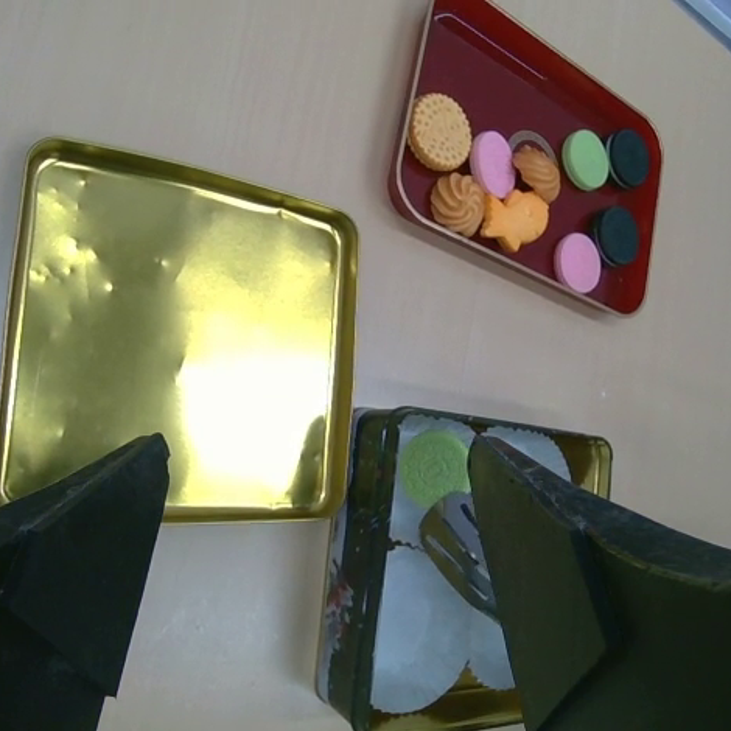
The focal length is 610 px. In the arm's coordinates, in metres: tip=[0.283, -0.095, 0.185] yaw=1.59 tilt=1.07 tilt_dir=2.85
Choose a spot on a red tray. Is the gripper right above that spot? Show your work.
Red tray: at (481, 58)
Going straight down, the gripper lands at: (158, 446)
Error right in the picture ~ 0.207 m
Error up in the picture ~ 0.264 m
Picture right, in the arm's axes = (cos(yaw), sin(yaw)) = (cos(1.59), sin(1.59)) = (-0.019, 1.000)
Picture up, in the arm's axes = (-sin(yaw), cos(yaw)) = (-1.000, -0.019)
Move = error right * picture right + error up * picture up = 0.207 * (-0.019, 1.000) + 0.264 * (-1.000, -0.019) = (-0.268, 0.202) m
Target = tip + move = (0.283, -0.095) + (-0.268, 0.202) = (0.015, 0.107) m
Distance to move = sqrt((-0.268)**2 + 0.202**2) = 0.336 m
Lined up (within 0.02 m)? 0.336 >= 0.02, so no
